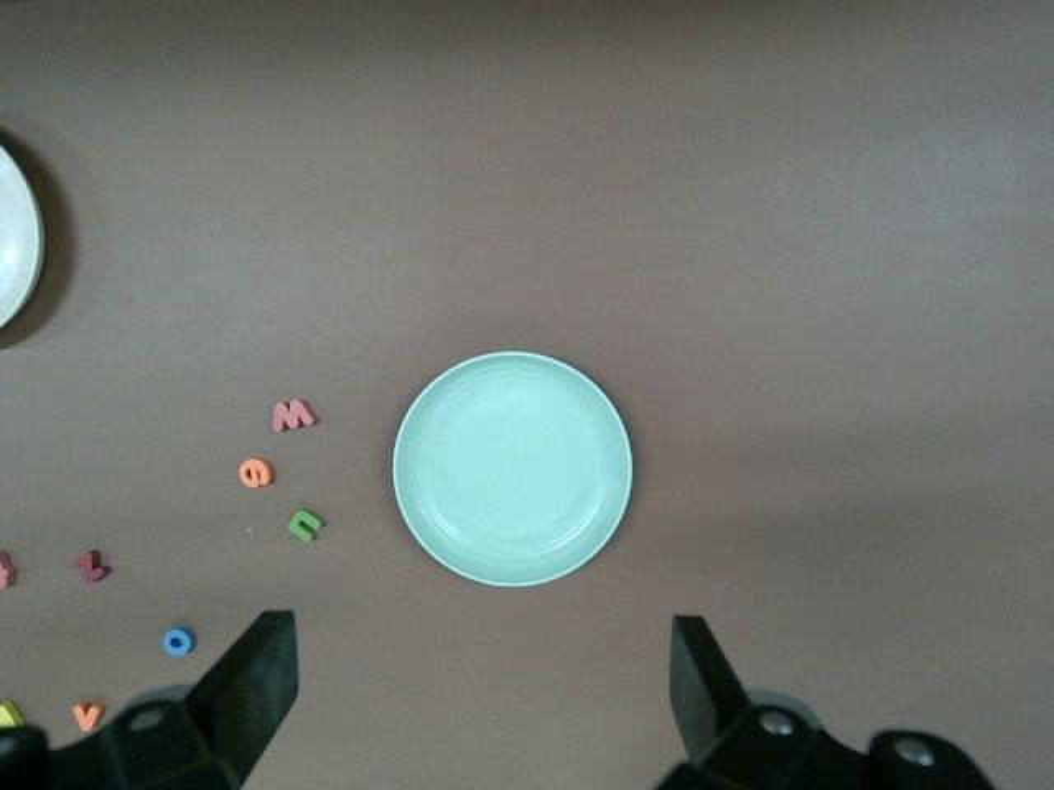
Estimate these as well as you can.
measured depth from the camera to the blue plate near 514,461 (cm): 54.9
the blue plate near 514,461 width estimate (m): 0.197
